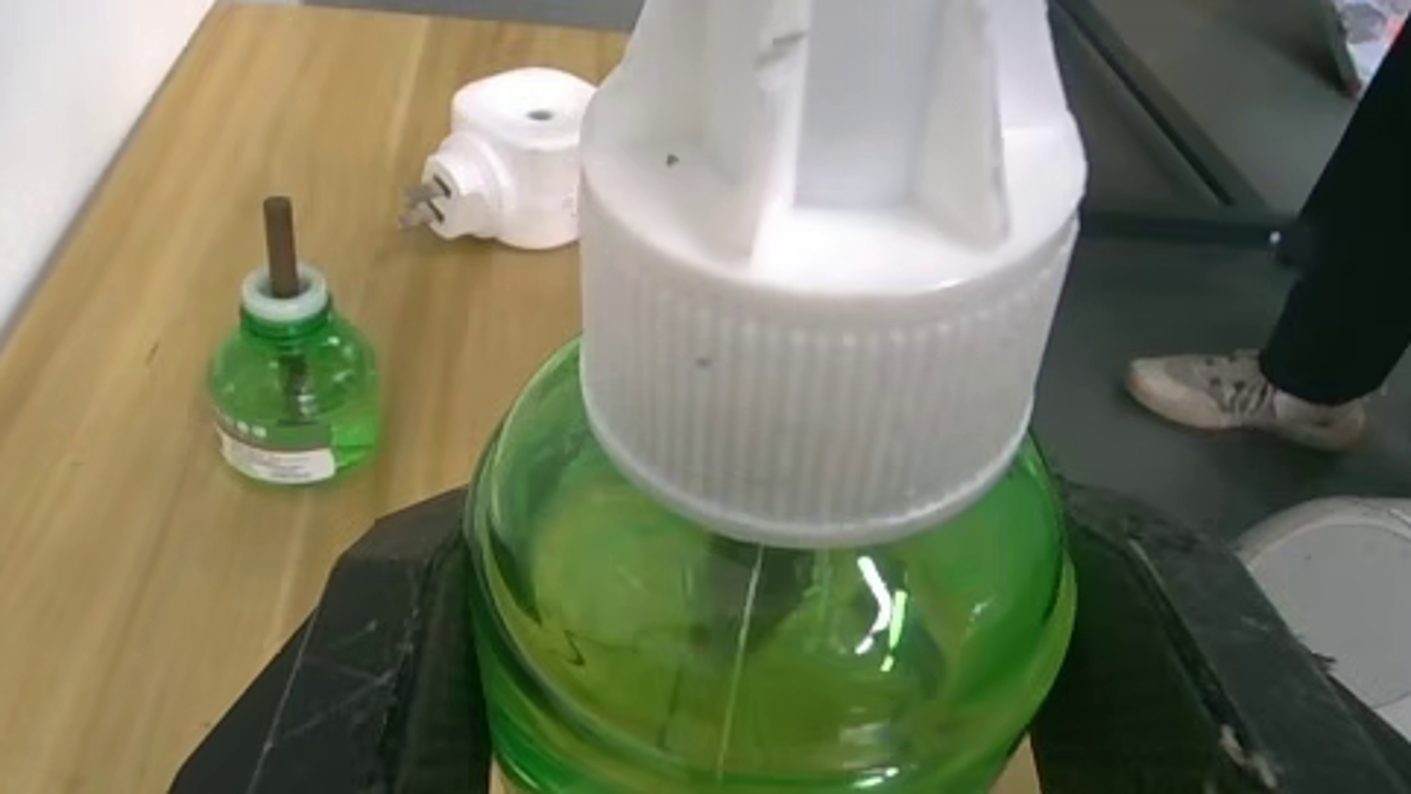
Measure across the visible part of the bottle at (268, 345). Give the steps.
Real size ≈ 3.5 cm
Edge pixels: (215, 356), (356, 329)
Apparent size = √((356 − 215)² + (356 − 329)²) = 144 px
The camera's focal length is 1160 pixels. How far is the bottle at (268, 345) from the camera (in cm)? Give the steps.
Distance = focal length × real size ÷ apparent size = 1160 × 3.5 ÷ 144 = 28.2 cm
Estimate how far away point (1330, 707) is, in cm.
6.3
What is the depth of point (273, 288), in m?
0.278
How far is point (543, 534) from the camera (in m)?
0.072
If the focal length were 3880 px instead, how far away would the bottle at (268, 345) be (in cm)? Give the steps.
Distance = focal length × real size ÷ apparent size = 3880 × 3.5 ÷ 144 = 94.3 cm
